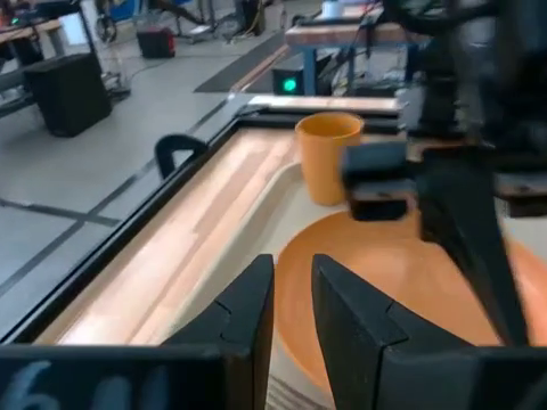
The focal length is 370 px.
Of the spot at x=462, y=328 and the spot at x=132, y=87, the one with the larger depth is the spot at x=132, y=87.
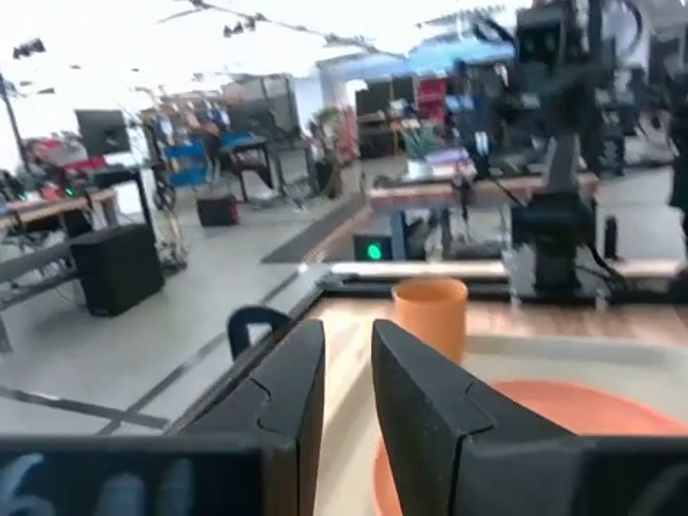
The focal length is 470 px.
Of the spot at x=278, y=284 and the spot at x=274, y=363, the one with the larger depth is the spot at x=278, y=284.
